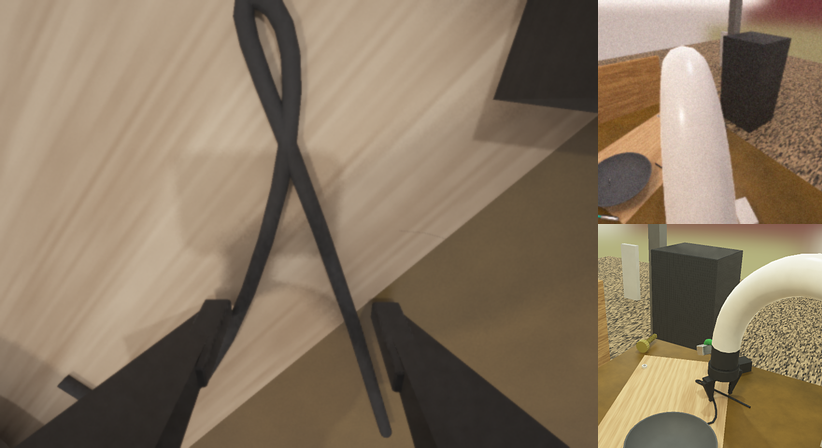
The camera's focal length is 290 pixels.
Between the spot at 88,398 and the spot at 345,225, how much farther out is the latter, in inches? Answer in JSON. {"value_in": 1.1}
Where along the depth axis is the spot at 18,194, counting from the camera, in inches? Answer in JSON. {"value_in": 3.7}
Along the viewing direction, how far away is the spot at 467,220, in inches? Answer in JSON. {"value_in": 3.6}
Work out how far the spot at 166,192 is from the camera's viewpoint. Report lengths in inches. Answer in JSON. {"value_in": 3.6}
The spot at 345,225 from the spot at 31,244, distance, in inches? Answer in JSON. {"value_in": 4.2}
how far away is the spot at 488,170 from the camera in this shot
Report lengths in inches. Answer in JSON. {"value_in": 3.3}
